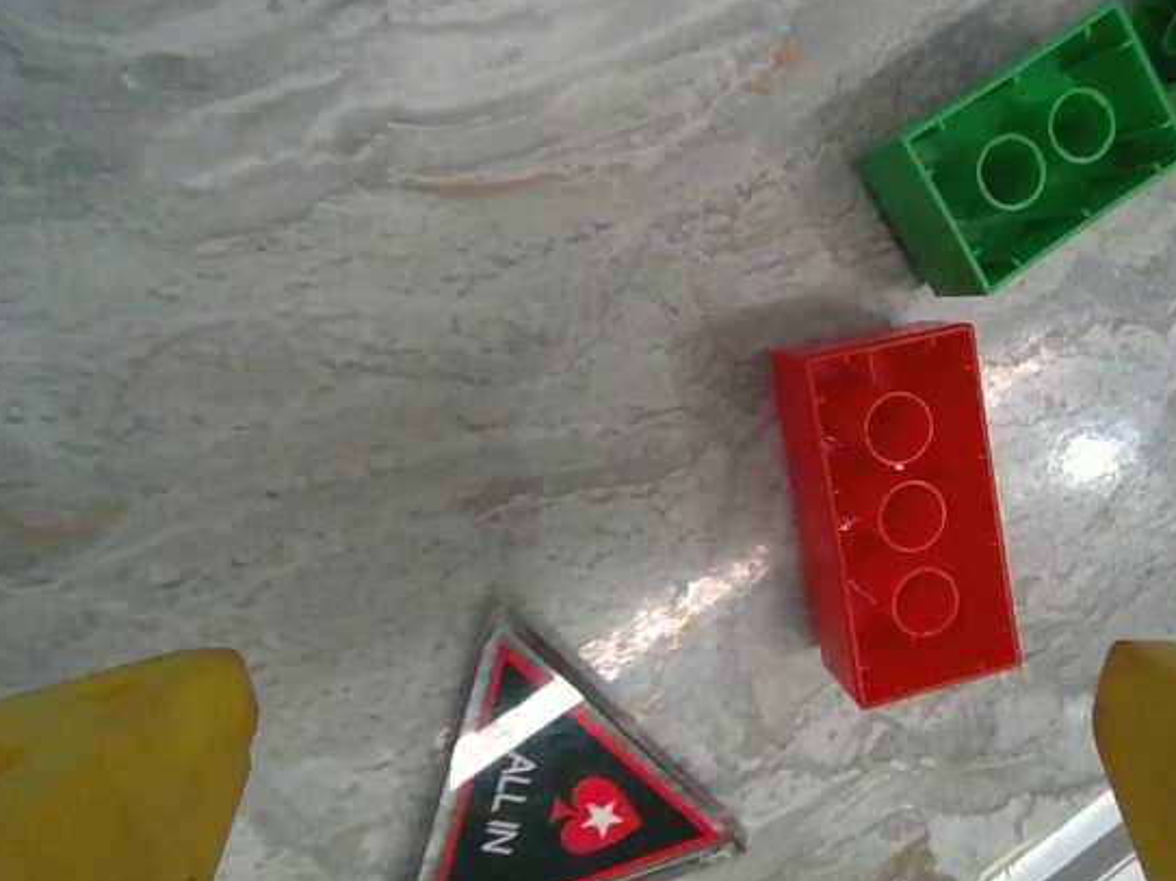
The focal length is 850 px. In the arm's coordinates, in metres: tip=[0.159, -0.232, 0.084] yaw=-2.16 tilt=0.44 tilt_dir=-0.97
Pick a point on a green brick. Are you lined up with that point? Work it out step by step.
Green brick: at (1031, 178)
Going straight down, the gripper lands at: (605, 543)
Gap right in the picture ≈ 0.073 m
Gap up in the picture ≈ 0.067 m
Picture right, in the arm's axes = (cos(yaw), sin(yaw)) = (cos(-2.16), sin(-2.16)) = (-0.556, -0.831)
Picture up, in the arm's axes = (-sin(yaw), cos(yaw)) = (0.831, -0.556)
Move = gap right × picture right + gap up × picture up = 0.073 × (-0.556, -0.831) + 0.067 × (0.831, -0.556) = (0.015, -0.098) m
Target = tip + move = (0.159, -0.232) + (0.015, -0.098) = (0.174, -0.330) m
Length of the move = √(0.015² + (-0.098)²) = 0.099 m
Lined up (within 0.02 m)? 0.099 ≥ 0.02, so no
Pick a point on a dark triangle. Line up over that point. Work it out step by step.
Dark triangle: at (572, 786)
Going straight down, the gripper lands at: (605, 543)
Gap right in the picture ≈ -0.007 m
Gap up in the picture ≈ -0.045 m
Picture right, in the arm's axes = (cos(yaw), sin(yaw)) = (cos(-2.16), sin(-2.16)) = (-0.556, -0.831)
Picture up, in the arm's axes = (-sin(yaw), cos(yaw)) = (0.831, -0.556)
Move = gap right × picture right + gap up × picture up = -0.007 × (-0.556, -0.831) + (-0.045) × (0.831, -0.556) = (-0.034, 0.031) m
Target = tip + move = (0.159, -0.232) + (-0.034, 0.031) = (0.125, -0.201) m
Length of the move = √((-0.034)² + 0.031²) = 0.046 m
Lined up before the move (within 0.02 m)? 0.046 ≥ 0.02, so no
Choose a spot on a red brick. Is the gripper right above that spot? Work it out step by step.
Red brick: at (902, 514)
Going straight down, the gripper lands at: (605, 543)
Gap right in the picture ≈ 0.052 m
Gap up in the picture ≈ 0.007 m
Picture right, in the arm's axes = (cos(yaw), sin(yaw)) = (cos(-2.16), sin(-2.16)) = (-0.556, -0.831)
Picture up, in the arm's axes = (-sin(yaw), cos(yaw)) = (0.831, -0.556)
Move = gap right × picture right + gap up × picture up = 0.052 × (-0.556, -0.831) + 0.007 × (0.831, -0.556) = (-0.023, -0.047) m
Target = tip + move = (0.159, -0.232) + (-0.023, -0.047) = (0.136, -0.279) m
Length of the move = √((-0.023)² + (-0.047)²) = 0.052 m
Lined up (within 0.02 m)? 0.052 ≥ 0.02, so no
